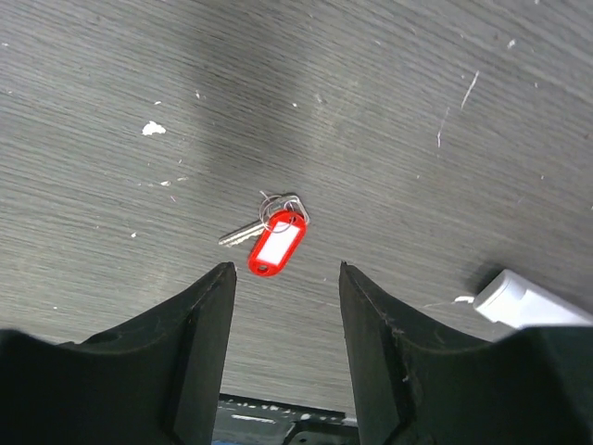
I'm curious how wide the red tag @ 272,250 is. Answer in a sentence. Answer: My estimate is 0.8 in.
